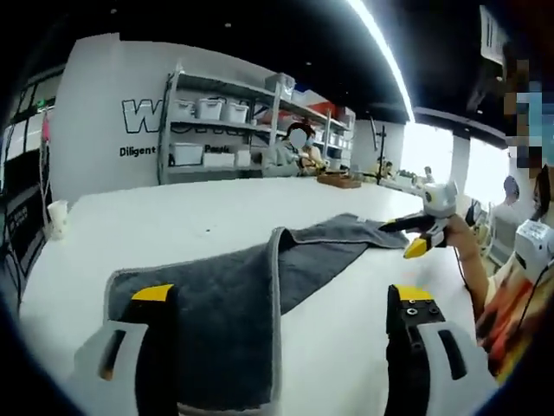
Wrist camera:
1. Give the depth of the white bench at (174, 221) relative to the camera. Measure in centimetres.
Close to 42.7 cm.
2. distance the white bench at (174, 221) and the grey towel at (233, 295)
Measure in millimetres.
Close to 314 mm.
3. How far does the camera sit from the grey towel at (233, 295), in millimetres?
Approximately 215 mm.
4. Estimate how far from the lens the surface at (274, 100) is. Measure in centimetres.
I'd say 239.0 cm.
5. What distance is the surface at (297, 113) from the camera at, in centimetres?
336.9 cm, roughly.
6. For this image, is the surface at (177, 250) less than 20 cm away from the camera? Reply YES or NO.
NO.
